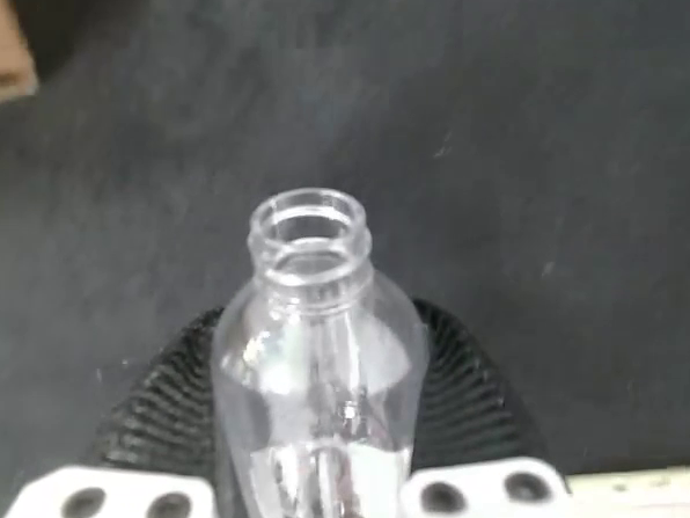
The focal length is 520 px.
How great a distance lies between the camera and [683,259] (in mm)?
140

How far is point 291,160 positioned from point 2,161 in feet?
0.232

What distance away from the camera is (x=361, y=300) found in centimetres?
10.9

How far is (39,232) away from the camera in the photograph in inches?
5.37

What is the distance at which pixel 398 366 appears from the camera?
11.1 cm

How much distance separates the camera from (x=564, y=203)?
133mm

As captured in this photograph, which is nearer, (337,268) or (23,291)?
(337,268)

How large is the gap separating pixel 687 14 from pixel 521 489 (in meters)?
0.108

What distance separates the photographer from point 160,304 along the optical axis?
0.145 metres

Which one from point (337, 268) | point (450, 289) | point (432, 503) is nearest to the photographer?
point (432, 503)

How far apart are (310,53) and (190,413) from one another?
7.9 centimetres

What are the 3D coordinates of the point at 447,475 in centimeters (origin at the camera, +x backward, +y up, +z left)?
(-8.0, -3.3, -1.5)

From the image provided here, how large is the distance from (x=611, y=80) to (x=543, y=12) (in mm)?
23

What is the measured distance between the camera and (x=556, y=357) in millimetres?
152

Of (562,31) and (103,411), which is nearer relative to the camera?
(562,31)

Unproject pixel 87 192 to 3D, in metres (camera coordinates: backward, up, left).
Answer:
(-0.132, 0.017, 0.064)

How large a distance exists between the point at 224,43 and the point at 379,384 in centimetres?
8.2

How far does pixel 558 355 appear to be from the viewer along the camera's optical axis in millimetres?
152

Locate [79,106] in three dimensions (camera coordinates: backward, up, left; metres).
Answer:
(-0.123, 0.036, 0.062)

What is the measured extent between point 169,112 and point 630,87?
0.353ft

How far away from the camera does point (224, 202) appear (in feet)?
0.434

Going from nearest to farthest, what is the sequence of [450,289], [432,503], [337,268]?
1. [432,503]
2. [337,268]
3. [450,289]

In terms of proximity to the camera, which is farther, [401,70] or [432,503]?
[401,70]
